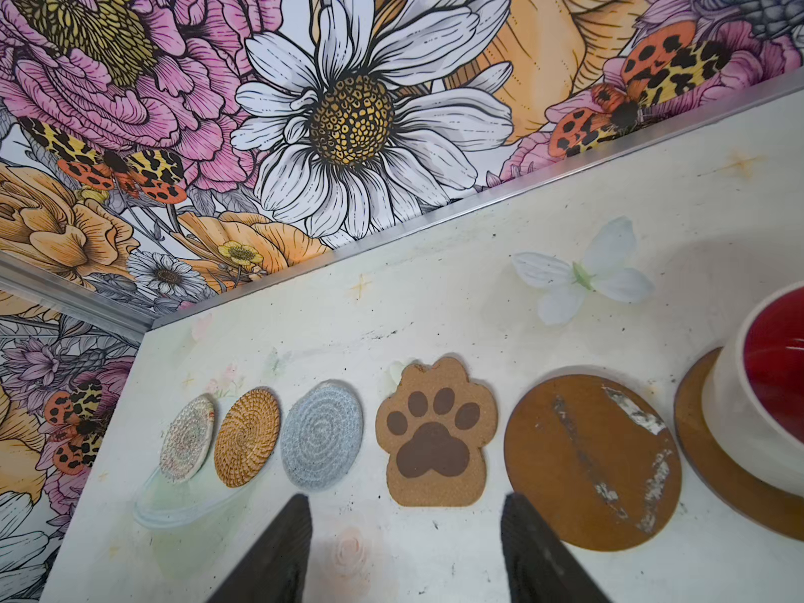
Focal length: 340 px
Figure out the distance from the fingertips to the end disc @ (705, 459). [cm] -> 22.0 centimeters
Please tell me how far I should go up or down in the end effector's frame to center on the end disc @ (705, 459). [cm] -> down by 7.8 centimeters
